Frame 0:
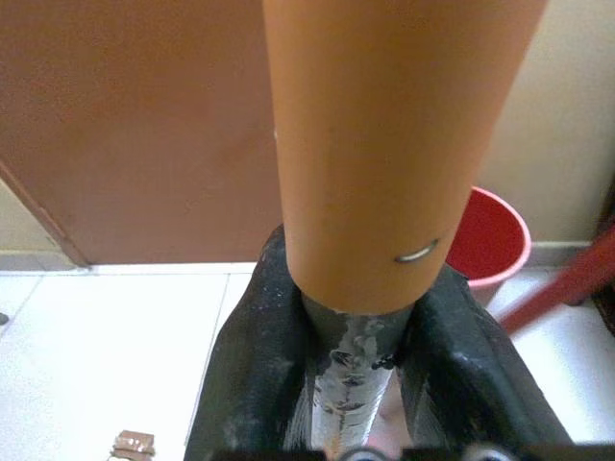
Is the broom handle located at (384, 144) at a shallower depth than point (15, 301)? yep
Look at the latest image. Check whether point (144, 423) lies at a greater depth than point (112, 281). nope
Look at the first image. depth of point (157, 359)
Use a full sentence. Relative to the camera, point (157, 359) sits at a depth of 0.901 metres.
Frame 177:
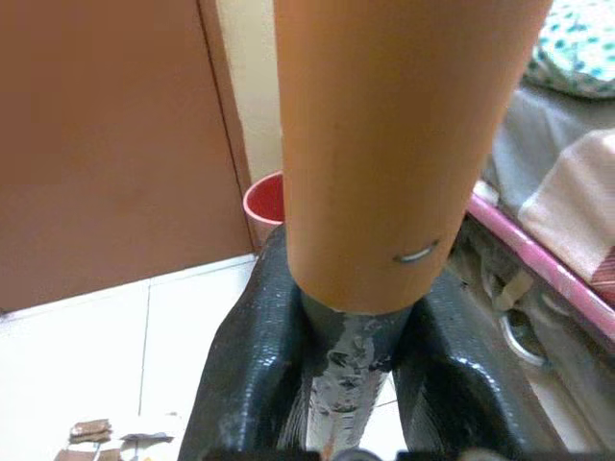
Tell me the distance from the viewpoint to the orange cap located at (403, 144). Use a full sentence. As far as I can tell, the orange cap located at (403, 144) is 0.055 metres from the camera.
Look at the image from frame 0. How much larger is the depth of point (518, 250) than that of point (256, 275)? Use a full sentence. Taking point (256, 275) as the reference, point (518, 250) is farther away by 0.623 metres.
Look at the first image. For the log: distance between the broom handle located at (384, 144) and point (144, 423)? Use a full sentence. The 3D distance between the broom handle located at (384, 144) and point (144, 423) comes to 0.929 metres.
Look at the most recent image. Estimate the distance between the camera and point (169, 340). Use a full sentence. Relative to the camera, point (169, 340) sits at a depth of 1.046 metres.
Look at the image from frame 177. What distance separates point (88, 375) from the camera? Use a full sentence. The camera's distance to point (88, 375) comes out to 0.985 metres.
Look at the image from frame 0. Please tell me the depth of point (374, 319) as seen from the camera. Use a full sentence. The distance between the lens and point (374, 319) is 0.063 metres.
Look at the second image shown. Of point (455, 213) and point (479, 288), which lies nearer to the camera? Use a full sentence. Out of point (455, 213) and point (479, 288), closest to the camera is point (455, 213).
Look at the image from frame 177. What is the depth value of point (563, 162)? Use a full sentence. Measured from the camera, point (563, 162) is 0.650 metres away.
